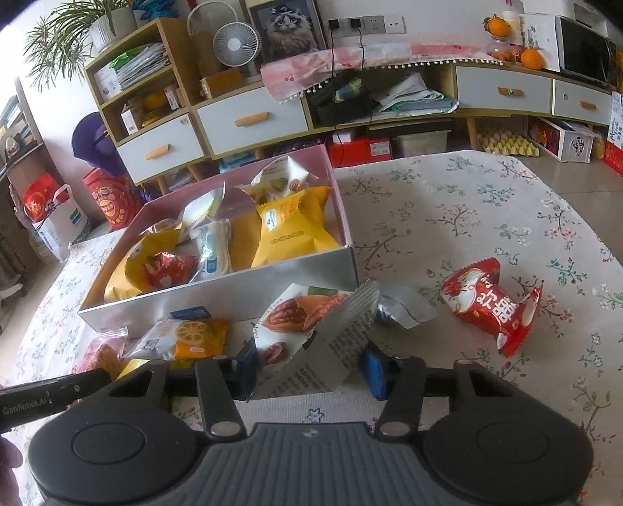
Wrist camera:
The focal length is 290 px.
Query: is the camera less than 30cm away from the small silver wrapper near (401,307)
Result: Yes.
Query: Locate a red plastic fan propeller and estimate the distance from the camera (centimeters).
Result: Not in frame.
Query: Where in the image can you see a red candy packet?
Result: (490,307)
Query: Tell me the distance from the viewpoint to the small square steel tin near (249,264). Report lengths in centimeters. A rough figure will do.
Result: Small square steel tin not found.
